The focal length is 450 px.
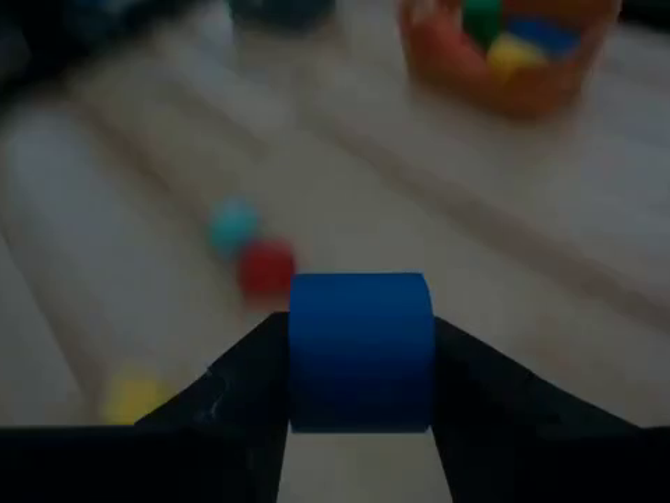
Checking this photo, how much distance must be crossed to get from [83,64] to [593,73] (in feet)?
1.811

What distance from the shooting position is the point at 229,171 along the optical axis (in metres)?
0.382

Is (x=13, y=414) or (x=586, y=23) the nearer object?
(x=13, y=414)

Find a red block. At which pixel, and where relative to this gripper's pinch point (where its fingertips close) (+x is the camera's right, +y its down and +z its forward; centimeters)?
(267,266), offset (-5.0, -1.0, 18.2)

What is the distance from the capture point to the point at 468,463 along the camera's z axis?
7.9cm

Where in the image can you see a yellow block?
(134,398)

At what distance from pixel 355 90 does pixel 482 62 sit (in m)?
0.112

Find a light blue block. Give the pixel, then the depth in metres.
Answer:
(235, 222), 0.322 metres

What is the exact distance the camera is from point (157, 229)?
354mm

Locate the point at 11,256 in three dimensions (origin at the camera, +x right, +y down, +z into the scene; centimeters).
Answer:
(-26.6, 0.4, 36.2)

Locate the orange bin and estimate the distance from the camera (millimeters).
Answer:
[511, 56], 366 millimeters

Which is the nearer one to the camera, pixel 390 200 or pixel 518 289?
pixel 518 289

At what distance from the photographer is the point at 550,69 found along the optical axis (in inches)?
12.68

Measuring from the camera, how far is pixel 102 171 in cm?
41.0

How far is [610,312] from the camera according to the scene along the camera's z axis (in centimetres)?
25.9

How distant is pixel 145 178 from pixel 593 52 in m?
0.370

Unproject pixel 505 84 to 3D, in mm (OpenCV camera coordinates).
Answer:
(126, -123, 342)

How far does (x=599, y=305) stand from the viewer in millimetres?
263

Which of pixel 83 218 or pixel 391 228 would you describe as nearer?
pixel 391 228

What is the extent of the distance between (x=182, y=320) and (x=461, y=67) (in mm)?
283

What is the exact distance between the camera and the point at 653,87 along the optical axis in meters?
0.362
